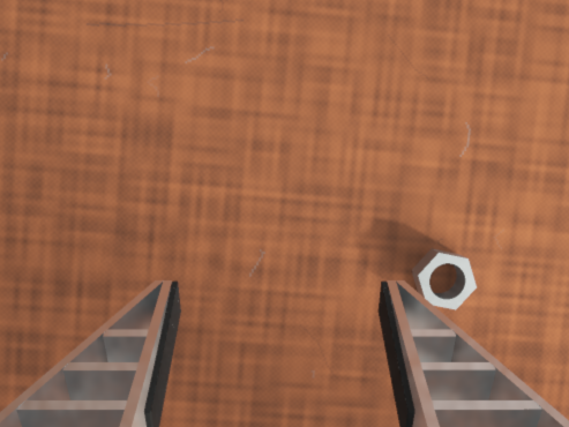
Does point (249,40) sit beyond the 0.2 metres mark from the camera?
(a) No (b) Yes
a

Does the nut @ (461,283) sit beyond the 0.25 metres mark from the camera?
(a) No (b) Yes
a

Does point (522,207) sit beyond the 0.3 metres mark from the camera?
(a) Yes (b) No
b

Does point (247,125) sit beyond the 0.3 metres mark from the camera?
(a) Yes (b) No
b

Does point (358,269) sit beyond the 0.26 metres mark from the camera?
(a) Yes (b) No
b

Does point (52,358) sit beyond the 0.09 metres mark from the camera?
(a) Yes (b) No
a

What's the distance from my viewpoint to point (530,80)?
(a) 0.163 metres (b) 0.083 metres
a

